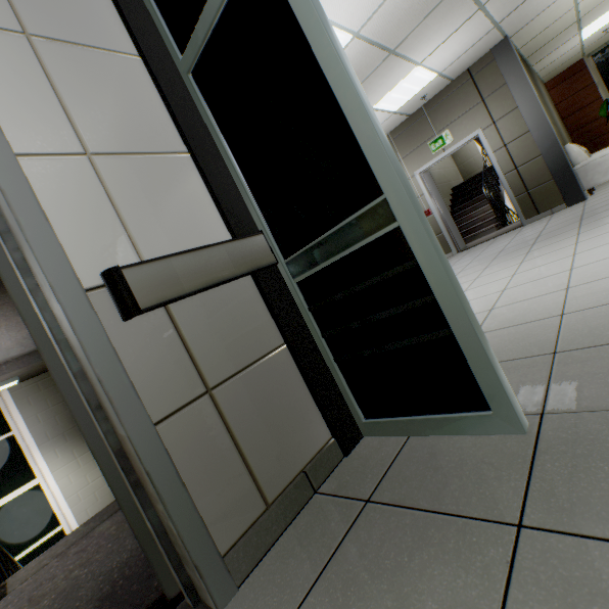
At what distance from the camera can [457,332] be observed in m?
1.16

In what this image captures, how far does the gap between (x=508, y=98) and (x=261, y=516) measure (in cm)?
789

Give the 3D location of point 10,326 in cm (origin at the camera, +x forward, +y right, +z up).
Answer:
(389, -351, -26)

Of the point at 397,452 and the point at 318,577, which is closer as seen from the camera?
the point at 318,577

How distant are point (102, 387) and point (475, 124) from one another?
313 inches

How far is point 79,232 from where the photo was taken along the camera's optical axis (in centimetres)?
112

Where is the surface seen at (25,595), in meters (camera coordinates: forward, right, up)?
(1.78, -1.51, -1.57)

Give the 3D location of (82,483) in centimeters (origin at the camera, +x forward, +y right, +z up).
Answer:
(569, -385, -310)

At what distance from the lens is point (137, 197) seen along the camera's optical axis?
51.0 inches

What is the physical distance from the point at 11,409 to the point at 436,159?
938 centimetres

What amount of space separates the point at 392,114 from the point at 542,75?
6007mm

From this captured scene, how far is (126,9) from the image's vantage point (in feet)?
4.92

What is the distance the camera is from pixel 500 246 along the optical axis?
5.55 meters

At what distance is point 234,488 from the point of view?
1203mm

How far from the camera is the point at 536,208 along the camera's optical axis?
6.45 metres

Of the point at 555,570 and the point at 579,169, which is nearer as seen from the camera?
the point at 555,570

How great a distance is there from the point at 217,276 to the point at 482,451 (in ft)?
3.92

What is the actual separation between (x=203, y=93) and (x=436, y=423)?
185 centimetres

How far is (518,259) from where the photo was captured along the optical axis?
3.91m

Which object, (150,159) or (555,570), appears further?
(150,159)

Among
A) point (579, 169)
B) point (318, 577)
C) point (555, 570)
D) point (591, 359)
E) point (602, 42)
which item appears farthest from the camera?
point (602, 42)

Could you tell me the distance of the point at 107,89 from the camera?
135cm

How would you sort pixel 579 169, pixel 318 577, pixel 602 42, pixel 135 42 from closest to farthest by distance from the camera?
pixel 318 577
pixel 135 42
pixel 579 169
pixel 602 42
